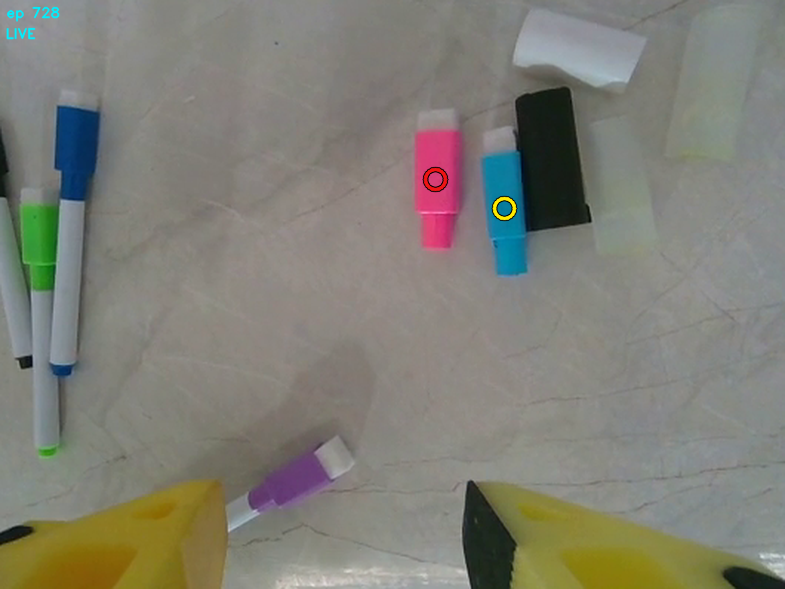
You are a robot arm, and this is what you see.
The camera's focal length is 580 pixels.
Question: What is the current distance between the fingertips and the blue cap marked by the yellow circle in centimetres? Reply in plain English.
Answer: From the fingertips, the distance to the blue cap marked by the yellow circle comes to 10.3 cm.

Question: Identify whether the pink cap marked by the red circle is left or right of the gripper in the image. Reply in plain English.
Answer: The pink cap marked by the red circle is positioned to the gripper's right.

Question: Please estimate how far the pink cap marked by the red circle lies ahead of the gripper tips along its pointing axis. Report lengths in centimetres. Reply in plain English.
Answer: Projected onto the approach axis, the distance from the fingertips to the pink cap marked by the red circle comes to 10.1 cm.

